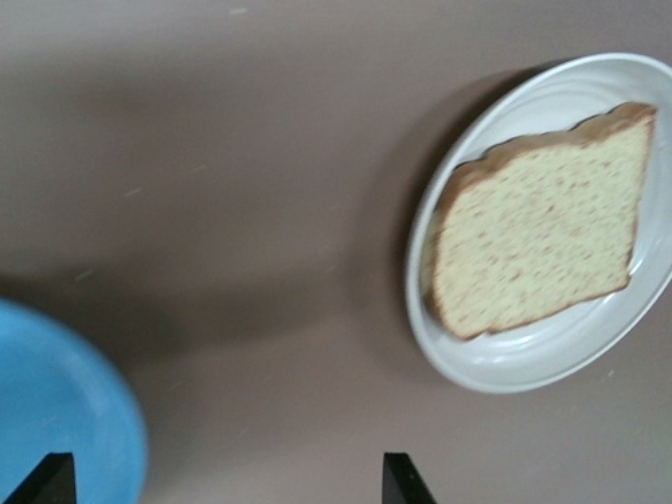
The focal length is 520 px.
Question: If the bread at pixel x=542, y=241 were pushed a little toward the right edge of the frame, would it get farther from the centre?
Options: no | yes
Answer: yes

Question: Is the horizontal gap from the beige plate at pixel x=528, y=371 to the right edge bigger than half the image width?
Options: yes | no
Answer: no

